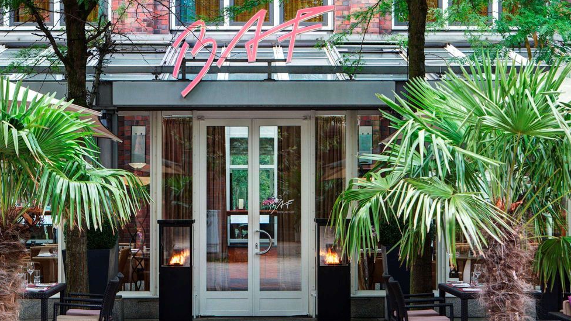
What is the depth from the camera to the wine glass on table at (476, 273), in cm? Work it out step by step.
Edges: (477, 261), (473, 286)
True span parallel to the image plane ≈ 26.3 cm
Apparent span = sqrt((477 - 473)^2 + (286 - 261)^2) = 25 px
Focal length ≈ 840 px
Distance from the camera = focal length * true span / apparent span = 840 * 26.3 / 25 = 883.7 cm
